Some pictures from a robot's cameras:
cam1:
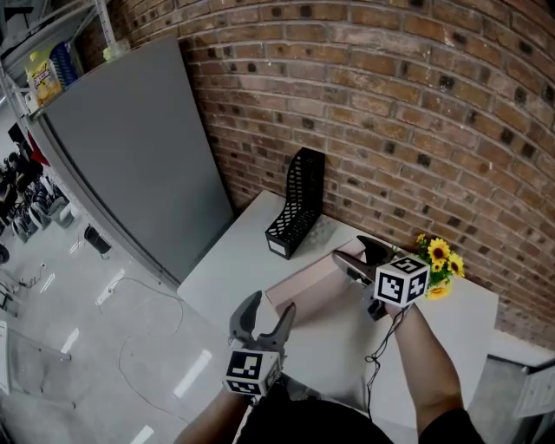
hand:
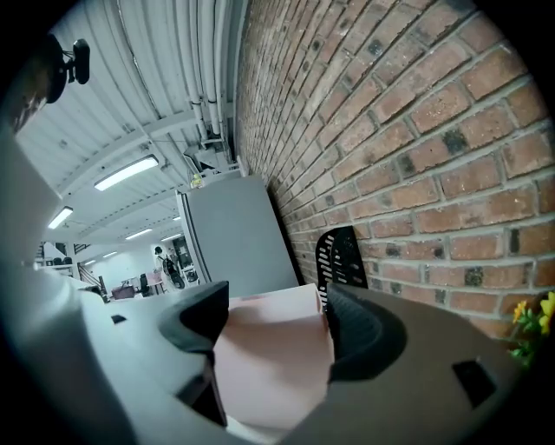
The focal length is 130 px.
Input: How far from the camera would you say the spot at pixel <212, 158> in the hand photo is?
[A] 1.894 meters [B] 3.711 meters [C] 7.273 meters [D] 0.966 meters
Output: A
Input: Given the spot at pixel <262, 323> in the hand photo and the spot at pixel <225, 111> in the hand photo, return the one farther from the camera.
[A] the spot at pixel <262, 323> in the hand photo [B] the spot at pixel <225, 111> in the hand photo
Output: B
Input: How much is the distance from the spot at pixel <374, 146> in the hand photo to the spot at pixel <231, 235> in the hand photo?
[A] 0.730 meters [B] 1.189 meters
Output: A
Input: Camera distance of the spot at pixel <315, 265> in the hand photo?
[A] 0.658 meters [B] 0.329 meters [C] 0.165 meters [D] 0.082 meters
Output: A
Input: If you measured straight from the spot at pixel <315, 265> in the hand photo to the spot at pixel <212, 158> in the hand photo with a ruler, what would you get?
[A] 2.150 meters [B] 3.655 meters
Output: A
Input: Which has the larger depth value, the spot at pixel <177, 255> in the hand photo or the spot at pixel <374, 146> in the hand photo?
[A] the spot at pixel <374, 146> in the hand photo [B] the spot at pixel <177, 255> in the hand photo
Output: B
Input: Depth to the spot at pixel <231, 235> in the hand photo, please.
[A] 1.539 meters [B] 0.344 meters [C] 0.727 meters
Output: C
